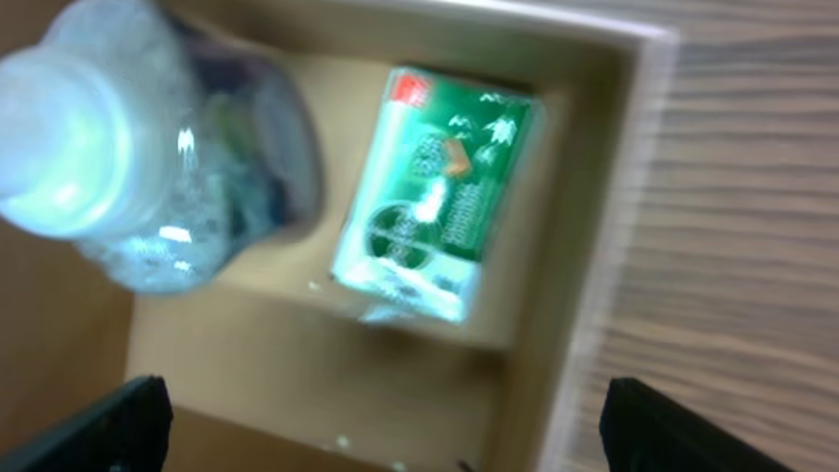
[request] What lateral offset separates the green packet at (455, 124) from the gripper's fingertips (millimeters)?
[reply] 28 millimeters right
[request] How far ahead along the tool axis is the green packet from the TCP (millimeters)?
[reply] 111 millimeters
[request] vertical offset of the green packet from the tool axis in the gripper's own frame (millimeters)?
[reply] 27 millimeters up
